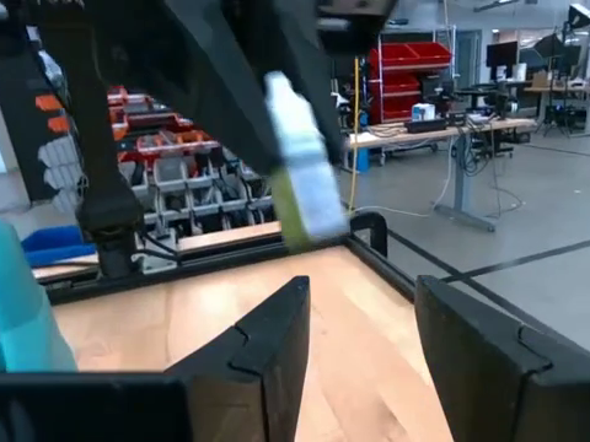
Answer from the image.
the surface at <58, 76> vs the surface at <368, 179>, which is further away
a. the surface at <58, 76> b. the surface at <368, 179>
b. the surface at <368, 179>

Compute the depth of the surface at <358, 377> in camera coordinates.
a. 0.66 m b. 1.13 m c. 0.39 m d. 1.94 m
c. 0.39 m

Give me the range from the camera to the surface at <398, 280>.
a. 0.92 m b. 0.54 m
b. 0.54 m

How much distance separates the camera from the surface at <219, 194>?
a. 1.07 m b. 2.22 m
b. 2.22 m

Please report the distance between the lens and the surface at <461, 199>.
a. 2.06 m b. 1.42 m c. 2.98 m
c. 2.98 m

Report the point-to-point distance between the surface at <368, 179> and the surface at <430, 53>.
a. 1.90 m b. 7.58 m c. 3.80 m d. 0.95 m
a. 1.90 m

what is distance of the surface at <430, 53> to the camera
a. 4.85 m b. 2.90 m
a. 4.85 m

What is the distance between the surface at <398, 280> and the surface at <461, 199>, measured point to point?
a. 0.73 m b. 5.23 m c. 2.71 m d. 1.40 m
c. 2.71 m

